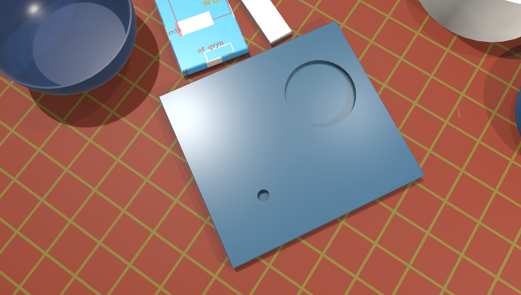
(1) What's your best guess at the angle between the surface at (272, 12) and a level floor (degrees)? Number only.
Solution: 0
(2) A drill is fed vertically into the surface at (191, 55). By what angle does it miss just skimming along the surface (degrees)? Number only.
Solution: 90
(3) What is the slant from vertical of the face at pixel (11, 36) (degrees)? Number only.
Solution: 28
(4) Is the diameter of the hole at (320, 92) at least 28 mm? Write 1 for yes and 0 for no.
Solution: 1
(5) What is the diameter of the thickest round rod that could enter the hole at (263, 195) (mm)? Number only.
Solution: 8
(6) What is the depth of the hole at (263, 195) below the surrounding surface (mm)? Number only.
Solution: 5
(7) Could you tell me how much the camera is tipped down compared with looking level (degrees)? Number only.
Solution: 76
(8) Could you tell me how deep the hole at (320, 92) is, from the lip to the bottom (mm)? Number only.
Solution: 4
